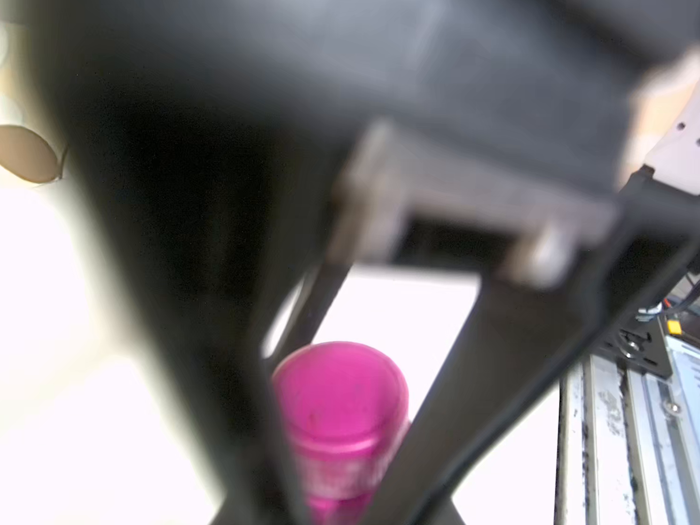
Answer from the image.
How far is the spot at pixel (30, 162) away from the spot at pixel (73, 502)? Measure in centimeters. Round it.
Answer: 50 cm
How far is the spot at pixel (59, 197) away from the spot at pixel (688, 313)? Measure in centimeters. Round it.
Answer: 78 cm
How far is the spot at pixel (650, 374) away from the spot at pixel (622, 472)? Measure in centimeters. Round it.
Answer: 11 cm
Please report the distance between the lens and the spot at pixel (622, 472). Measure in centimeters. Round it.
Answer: 23 cm
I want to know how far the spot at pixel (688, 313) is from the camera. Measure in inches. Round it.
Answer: 13 in
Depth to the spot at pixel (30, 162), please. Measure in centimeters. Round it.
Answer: 45 cm
